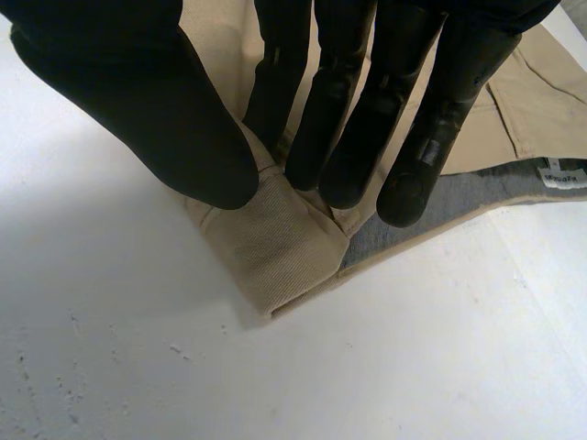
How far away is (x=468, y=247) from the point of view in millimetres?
203

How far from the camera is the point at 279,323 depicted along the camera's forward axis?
5.23 inches

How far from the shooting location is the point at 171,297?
0.390 feet

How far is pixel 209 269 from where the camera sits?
12.8cm

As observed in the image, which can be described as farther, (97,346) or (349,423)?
(349,423)

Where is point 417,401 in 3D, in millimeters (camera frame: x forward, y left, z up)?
(148, -53, -76)

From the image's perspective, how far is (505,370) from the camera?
0.587ft

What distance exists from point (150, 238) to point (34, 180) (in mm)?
40

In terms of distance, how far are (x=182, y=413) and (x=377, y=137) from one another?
0.11m

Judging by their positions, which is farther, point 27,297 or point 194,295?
point 194,295

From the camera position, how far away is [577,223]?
0.930 feet

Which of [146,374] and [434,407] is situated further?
[434,407]

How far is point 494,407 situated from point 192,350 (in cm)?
14.4

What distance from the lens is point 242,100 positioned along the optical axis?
6.93 inches

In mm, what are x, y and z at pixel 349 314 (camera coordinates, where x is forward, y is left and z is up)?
(148, -24, -40)

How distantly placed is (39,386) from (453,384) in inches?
6.18

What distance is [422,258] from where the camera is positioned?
18.1 centimetres

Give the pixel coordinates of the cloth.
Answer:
[285,248]
